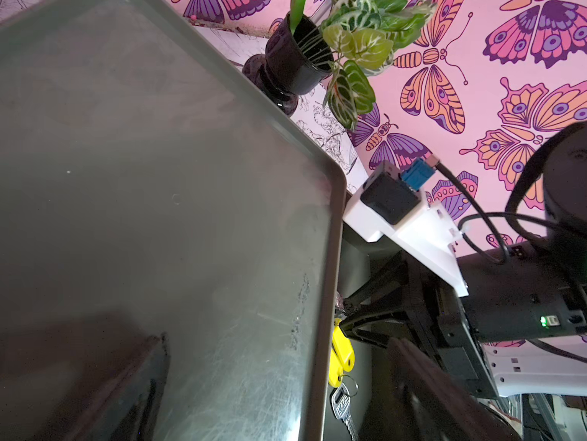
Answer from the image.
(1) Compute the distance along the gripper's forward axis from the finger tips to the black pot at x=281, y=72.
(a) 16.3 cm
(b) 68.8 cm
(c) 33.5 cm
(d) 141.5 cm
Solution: c
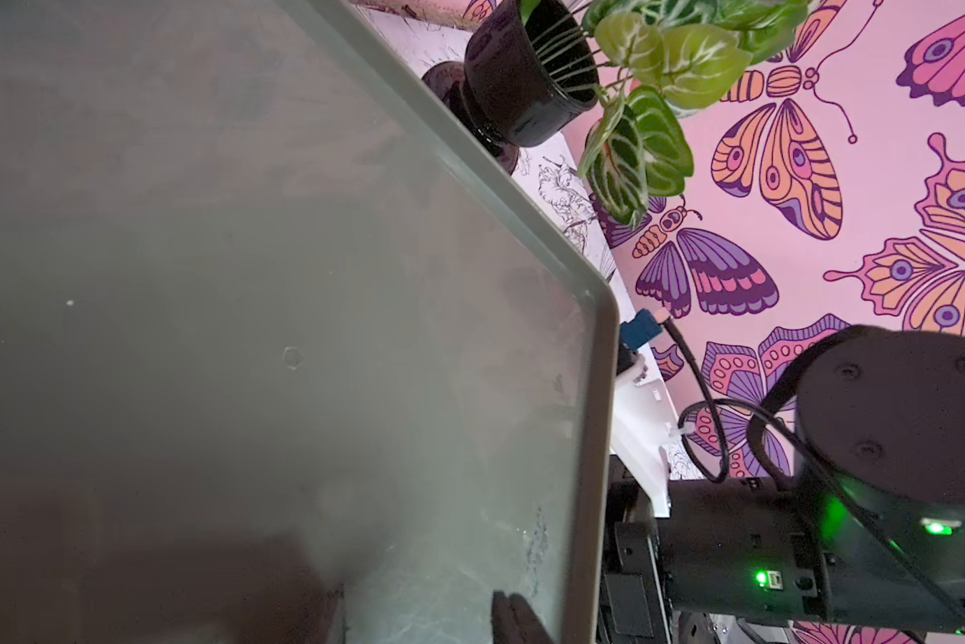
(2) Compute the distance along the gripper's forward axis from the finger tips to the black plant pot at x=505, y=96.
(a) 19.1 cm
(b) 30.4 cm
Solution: b
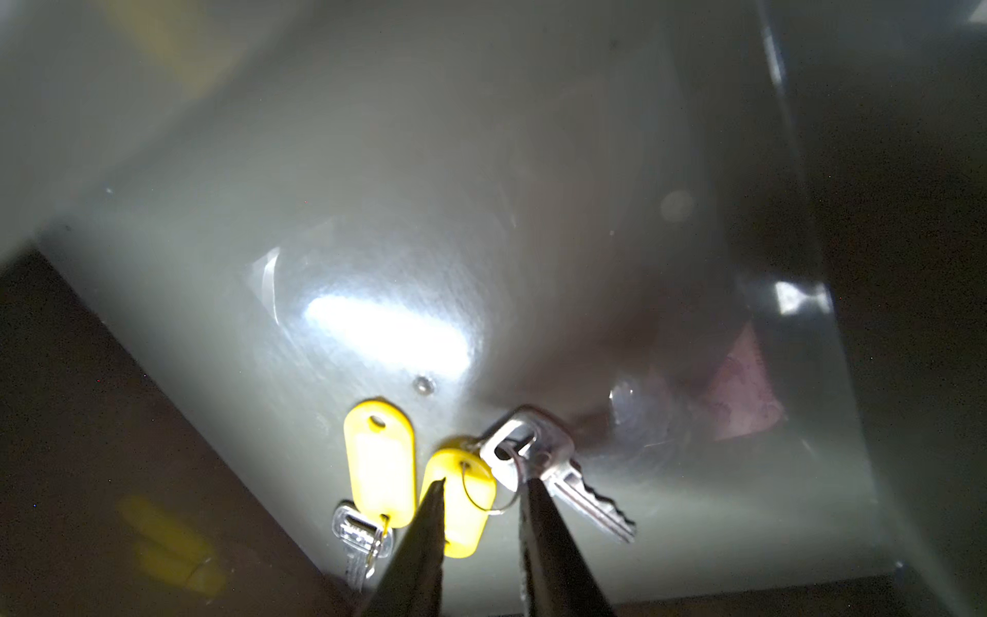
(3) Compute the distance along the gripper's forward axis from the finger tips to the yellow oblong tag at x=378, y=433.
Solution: 1.6 cm
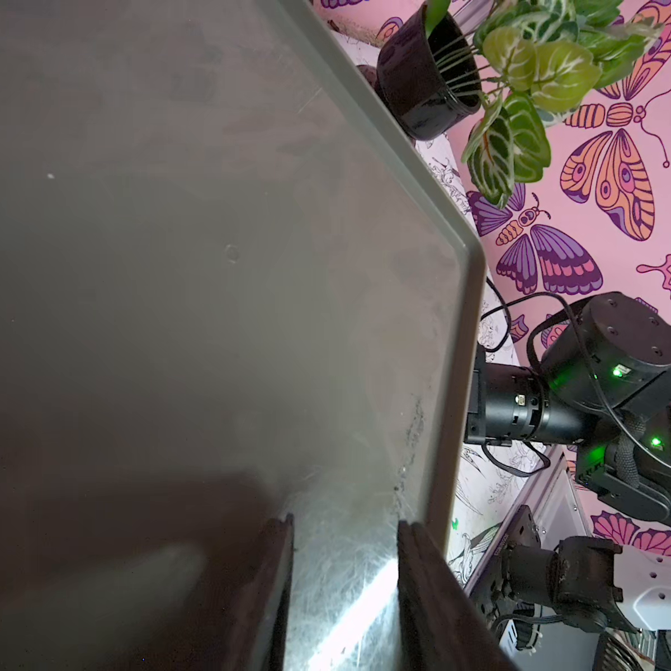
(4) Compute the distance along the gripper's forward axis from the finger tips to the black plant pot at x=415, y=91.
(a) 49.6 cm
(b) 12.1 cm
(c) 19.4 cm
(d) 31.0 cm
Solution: d
